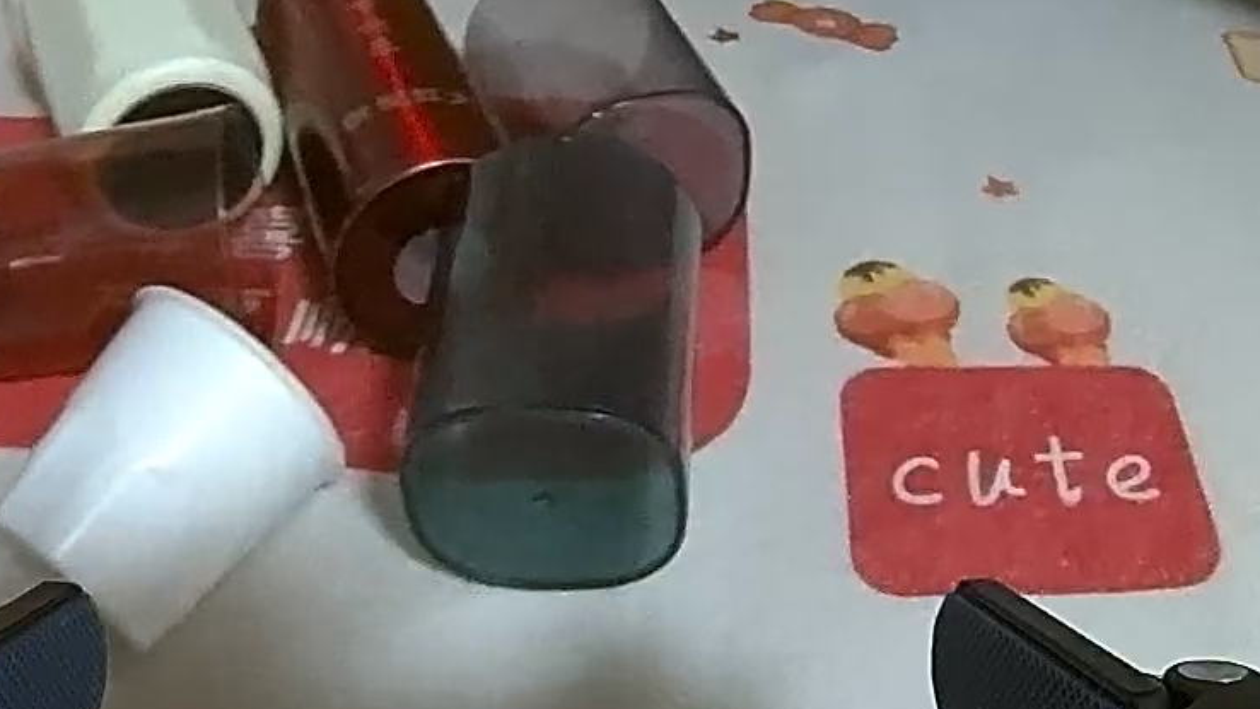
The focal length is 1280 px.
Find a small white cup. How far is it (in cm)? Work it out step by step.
Position in the image: (169, 463)
Edge pixels: (75, 390), (257, 548)
Size in the image = √((257 − 75)² + (548 − 390)²) = 241 px
True size ≈ 5.4 cm
Distance from the camera = focal length × true size / size in the image = 1280 × 5.4 / 241 = 28.7 cm
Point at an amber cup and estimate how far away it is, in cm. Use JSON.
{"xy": [65, 265], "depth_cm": 33.5}
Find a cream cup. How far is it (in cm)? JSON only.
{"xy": [137, 26], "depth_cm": 38.4}
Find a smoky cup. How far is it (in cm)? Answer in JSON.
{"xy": [606, 69], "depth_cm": 35.5}
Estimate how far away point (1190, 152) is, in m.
0.400
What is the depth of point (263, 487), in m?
0.278
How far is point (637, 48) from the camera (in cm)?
36.2
